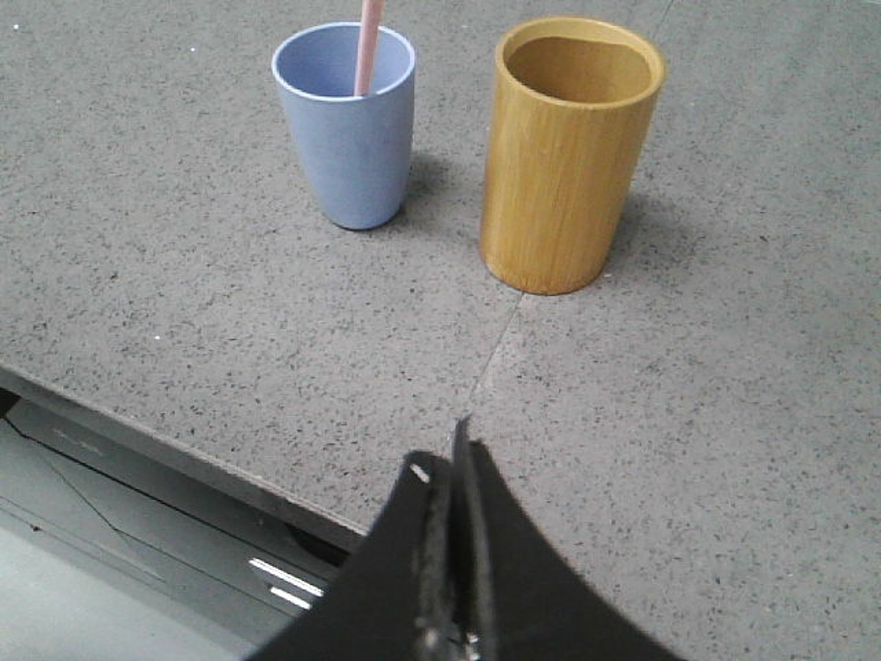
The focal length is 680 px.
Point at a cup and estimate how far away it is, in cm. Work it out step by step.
Position in the image: (346, 123)
Edge pixels: (291, 138), (413, 101)
Size in pixels = sqrt((413 - 291)**2 + (138 - 101)**2) = 127 px
Actual size ~ 7.2 cm
Depth = focal length * actual size / size in pixels = 680 * 7.2 / 127 = 38.6 cm
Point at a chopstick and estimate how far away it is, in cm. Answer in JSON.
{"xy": [368, 43], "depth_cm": 31.1}
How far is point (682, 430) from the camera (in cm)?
35.1
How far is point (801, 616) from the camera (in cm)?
29.5
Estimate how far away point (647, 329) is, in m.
0.392
